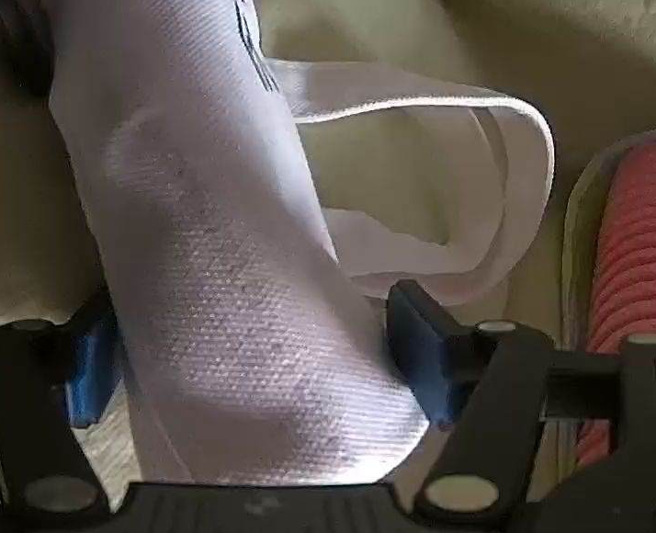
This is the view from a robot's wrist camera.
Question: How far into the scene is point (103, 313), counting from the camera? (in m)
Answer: 0.116

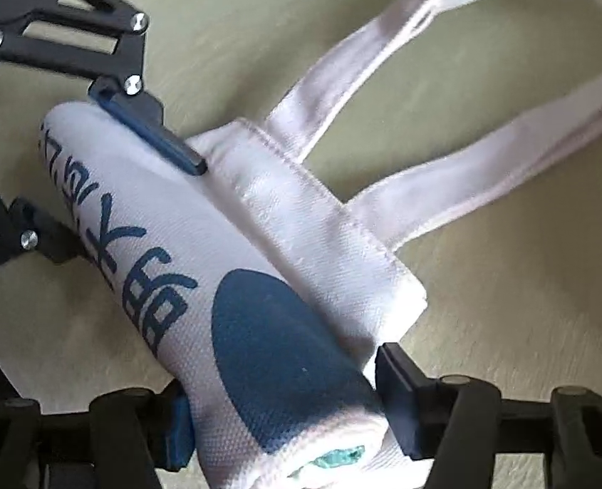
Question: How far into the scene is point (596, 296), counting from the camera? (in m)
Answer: 0.178

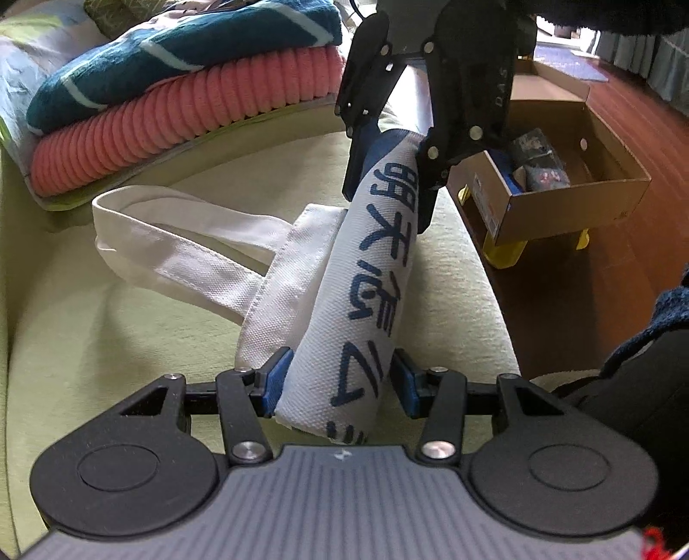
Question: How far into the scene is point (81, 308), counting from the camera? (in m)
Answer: 0.249

